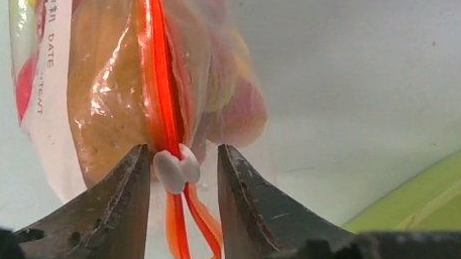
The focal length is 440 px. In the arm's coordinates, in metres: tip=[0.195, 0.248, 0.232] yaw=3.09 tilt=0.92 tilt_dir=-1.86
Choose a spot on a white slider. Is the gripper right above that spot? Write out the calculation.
White slider: pixel (177, 171)
Where the gripper would land: (183, 153)
Gap right in the picture ≈ -0.003 m
Gap up in the picture ≈ -0.005 m
Picture right, in the arm's axes = (cos(yaw), sin(yaw)) = (cos(3.09), sin(3.09)) = (-0.999, 0.052)
Picture up, in the arm's axes = (-sin(yaw), cos(yaw)) = (-0.052, -0.999)
Move = gap right * picture right + gap up * picture up = -0.003 * (-0.999, 0.052) + (-0.005) * (-0.052, -0.999) = (0.003, 0.005) m
Goal = tip + move = (0.195, 0.248) + (0.003, 0.005) = (0.198, 0.253) m
Distance to move = sqrt(0.003^2 + 0.005^2) = 0.006 m
Lined up (within 0.02 m)? 0.006 < 0.02, so yes
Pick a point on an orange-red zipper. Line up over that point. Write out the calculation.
Orange-red zipper: pixel (155, 56)
Where the gripper would land: (183, 153)
Gap right in the picture ≈ -0.010 m
Gap up in the picture ≈ 0.034 m
Picture right, in the arm's axes = (cos(yaw), sin(yaw)) = (cos(3.09), sin(3.09)) = (-0.999, 0.052)
Picture up, in the arm's axes = (-sin(yaw), cos(yaw)) = (-0.052, -0.999)
Move = gap right * picture right + gap up * picture up = -0.010 * (-0.999, 0.052) + 0.034 * (-0.052, -0.999) = (0.008, -0.034) m
Goal = tip + move = (0.195, 0.248) + (0.008, -0.034) = (0.203, 0.214) m
Distance to move = sqrt(0.008^2 + (-0.034)^2) = 0.035 m
Already lined up (within 0.02 m)? 0.035 >= 0.02, so no
